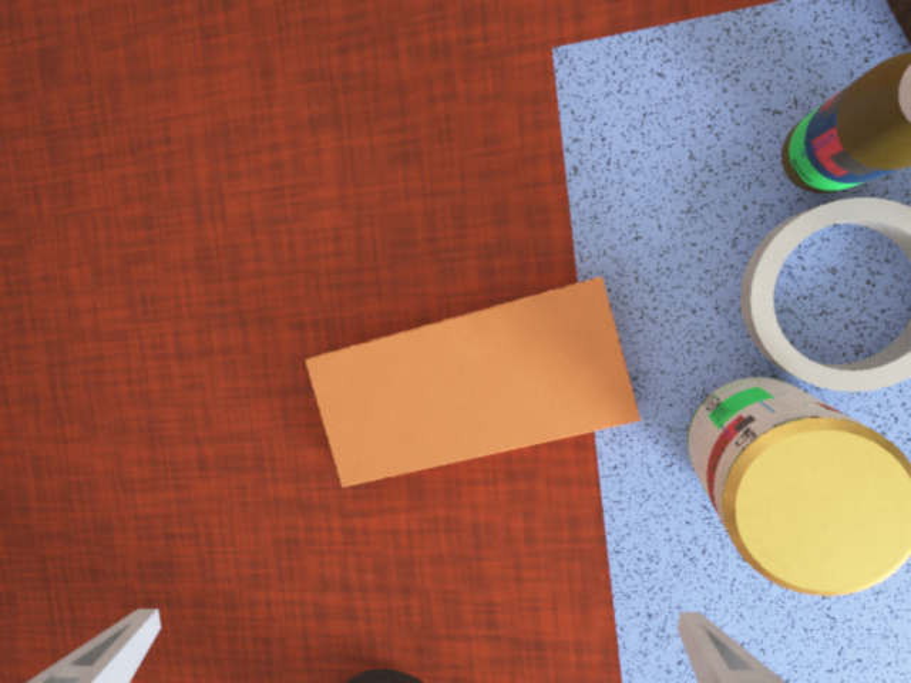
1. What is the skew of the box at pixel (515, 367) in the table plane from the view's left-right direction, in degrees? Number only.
16
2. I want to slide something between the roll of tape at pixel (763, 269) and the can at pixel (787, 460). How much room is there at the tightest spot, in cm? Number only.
0.5
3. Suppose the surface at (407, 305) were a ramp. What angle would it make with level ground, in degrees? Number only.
0
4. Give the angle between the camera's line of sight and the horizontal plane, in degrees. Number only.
76
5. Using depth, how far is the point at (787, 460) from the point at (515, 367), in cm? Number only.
14.6
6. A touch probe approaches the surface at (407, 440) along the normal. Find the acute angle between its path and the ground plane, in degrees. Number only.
90
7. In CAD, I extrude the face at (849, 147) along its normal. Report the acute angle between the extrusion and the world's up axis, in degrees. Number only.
90
